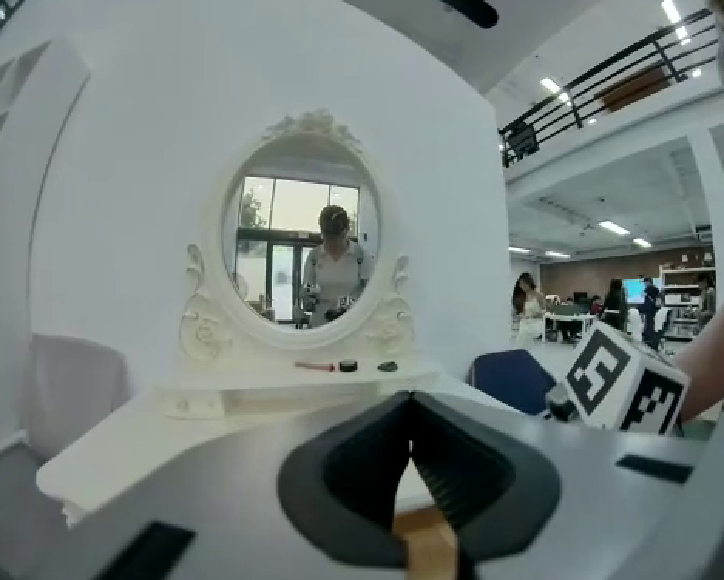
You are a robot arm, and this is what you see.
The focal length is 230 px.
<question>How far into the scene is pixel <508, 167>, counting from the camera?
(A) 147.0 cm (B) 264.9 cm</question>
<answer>B</answer>
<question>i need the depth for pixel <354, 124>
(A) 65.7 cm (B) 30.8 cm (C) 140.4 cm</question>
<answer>A</answer>
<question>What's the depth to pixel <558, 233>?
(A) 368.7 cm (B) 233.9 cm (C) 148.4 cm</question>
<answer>A</answer>
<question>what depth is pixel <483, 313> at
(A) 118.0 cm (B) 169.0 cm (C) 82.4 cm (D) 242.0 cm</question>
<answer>C</answer>
